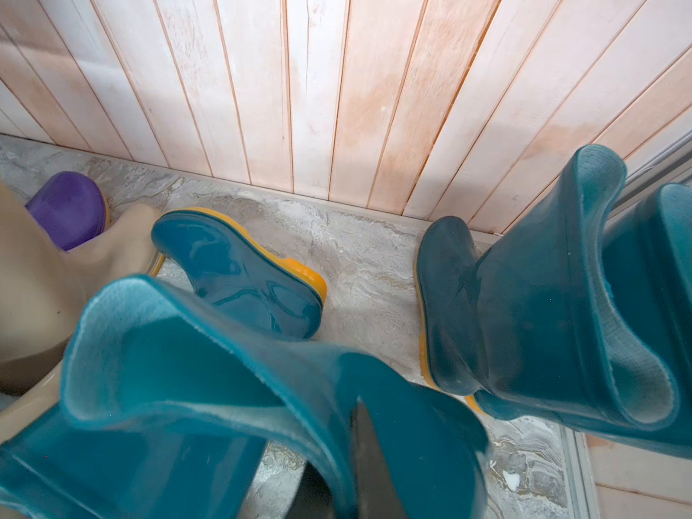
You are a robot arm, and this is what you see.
Query: depth of pixel (93, 271)
Result: 33.2 centimeters
Query: depth of pixel (390, 177)
Result: 45.4 centimeters
Query: depth of pixel (444, 115)
Result: 36.1 centimeters
